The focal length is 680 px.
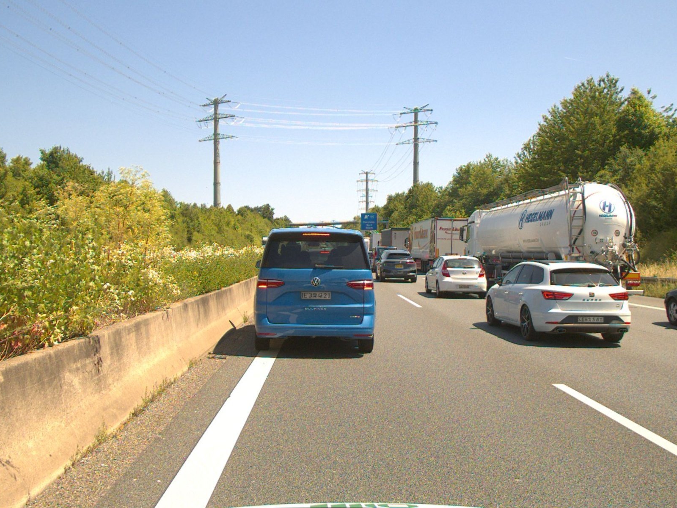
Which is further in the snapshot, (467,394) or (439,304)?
(439,304)

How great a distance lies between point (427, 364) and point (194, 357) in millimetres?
3215

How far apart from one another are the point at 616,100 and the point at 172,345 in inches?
2330

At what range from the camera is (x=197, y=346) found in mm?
9740

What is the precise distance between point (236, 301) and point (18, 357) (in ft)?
32.4

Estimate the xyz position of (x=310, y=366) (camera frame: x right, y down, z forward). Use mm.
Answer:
(-379, 1462, 9276)

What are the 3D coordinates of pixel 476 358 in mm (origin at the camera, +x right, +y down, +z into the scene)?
(2044, 1478, 10162)

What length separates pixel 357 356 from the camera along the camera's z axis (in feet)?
33.5

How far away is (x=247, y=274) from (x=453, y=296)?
10336 millimetres

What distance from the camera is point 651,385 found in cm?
825

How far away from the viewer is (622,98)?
2252 inches

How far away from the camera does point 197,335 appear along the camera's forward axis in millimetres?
10063

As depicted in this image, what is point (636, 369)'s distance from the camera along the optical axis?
936 cm

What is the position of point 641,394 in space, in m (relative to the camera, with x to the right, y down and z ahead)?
(3.40, 1.51, 7.73)

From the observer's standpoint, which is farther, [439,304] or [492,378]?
[439,304]

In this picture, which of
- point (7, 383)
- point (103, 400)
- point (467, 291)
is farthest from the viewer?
point (467, 291)

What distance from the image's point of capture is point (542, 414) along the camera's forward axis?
6.72 m

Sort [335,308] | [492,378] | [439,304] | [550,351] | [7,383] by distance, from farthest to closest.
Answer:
[439,304], [550,351], [335,308], [492,378], [7,383]

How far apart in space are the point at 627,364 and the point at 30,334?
320 inches

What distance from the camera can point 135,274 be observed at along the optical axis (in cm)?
807

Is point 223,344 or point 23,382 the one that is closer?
point 23,382

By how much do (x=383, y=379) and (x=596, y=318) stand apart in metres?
4.91

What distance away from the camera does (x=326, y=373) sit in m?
8.84
